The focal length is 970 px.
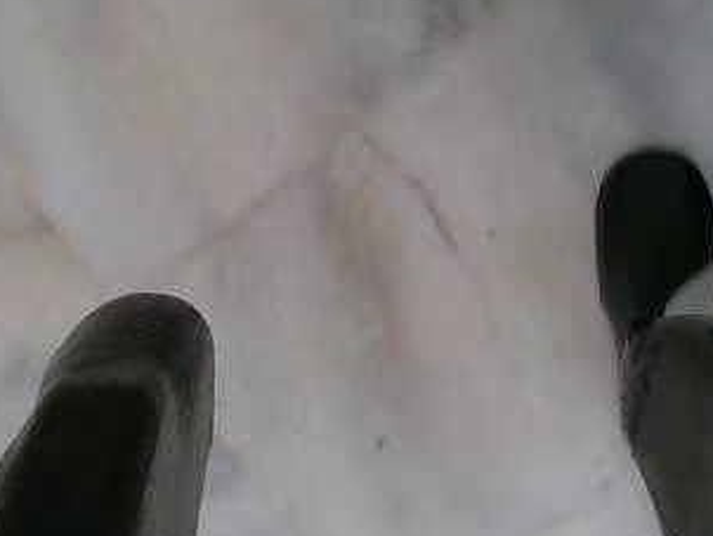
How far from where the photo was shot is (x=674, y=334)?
0.098m

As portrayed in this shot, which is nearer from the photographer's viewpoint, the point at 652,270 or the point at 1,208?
the point at 652,270

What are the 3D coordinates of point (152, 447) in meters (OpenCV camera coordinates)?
(-0.015, 0.013, 0.069)

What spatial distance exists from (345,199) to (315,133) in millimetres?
48

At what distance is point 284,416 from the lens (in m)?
0.648

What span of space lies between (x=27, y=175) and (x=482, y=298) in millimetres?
324

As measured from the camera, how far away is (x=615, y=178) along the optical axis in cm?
59.7

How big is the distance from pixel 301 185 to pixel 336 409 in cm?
15.1

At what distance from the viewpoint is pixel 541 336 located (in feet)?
2.029

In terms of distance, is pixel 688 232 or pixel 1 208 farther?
pixel 1 208

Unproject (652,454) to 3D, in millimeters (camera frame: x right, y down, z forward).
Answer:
(32, 20, 103)

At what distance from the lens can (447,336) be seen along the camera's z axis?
62.7 cm

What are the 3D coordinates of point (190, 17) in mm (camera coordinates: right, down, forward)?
(-111, -166, 632)

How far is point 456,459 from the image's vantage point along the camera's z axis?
0.633 metres

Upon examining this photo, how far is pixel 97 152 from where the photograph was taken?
65.0 centimetres

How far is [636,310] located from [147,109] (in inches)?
13.45

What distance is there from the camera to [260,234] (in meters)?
0.639

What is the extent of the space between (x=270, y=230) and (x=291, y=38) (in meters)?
0.127

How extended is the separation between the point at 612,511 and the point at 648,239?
0.181 m

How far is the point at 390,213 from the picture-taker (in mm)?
625
